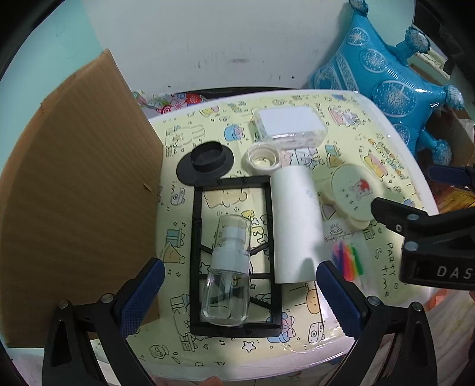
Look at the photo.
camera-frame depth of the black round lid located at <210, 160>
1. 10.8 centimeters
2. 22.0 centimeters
2. 22.0 centimeters
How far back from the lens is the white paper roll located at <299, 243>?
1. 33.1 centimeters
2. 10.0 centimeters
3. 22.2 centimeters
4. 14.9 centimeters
4. 14.9 centimeters
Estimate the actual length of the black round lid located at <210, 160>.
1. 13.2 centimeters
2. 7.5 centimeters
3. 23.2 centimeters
2. 7.5 centimeters
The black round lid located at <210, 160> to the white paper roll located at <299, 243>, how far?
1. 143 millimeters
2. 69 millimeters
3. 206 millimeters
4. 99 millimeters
1. 143 millimeters
